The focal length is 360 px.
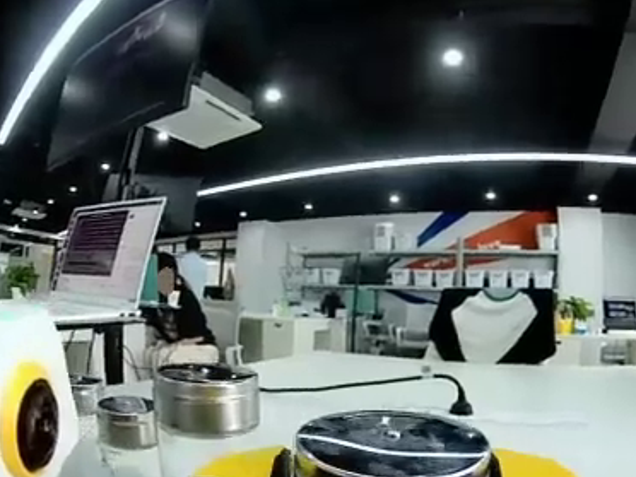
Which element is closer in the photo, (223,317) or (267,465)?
(267,465)

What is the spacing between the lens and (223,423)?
5.59 inches

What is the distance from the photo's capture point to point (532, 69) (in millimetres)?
2416

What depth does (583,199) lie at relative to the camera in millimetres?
4267

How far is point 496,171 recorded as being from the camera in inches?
177.95

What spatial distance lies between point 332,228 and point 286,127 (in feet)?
7.040

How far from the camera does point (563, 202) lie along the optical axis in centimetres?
445.2

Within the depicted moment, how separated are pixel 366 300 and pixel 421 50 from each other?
2949 millimetres

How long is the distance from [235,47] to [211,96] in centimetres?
46.9

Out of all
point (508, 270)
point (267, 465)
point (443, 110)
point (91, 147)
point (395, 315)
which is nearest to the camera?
point (267, 465)

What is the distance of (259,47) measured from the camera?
9.033 feet

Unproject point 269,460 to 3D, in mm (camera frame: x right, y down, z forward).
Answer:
(-17, 63, 90)

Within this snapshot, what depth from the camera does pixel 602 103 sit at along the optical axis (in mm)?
2396

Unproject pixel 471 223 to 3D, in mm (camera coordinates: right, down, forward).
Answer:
(2278, -274, 5113)

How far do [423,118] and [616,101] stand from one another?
1.985m

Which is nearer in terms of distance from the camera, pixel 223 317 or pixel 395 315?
pixel 223 317

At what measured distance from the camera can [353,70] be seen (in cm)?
299.9

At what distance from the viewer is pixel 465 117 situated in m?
3.369

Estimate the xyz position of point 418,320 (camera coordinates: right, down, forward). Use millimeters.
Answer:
(1296, 1066, 4509)

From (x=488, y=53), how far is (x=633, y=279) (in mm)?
3777

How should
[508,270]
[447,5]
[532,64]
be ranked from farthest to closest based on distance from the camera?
[508,270]
[532,64]
[447,5]

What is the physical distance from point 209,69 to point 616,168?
477.7 cm
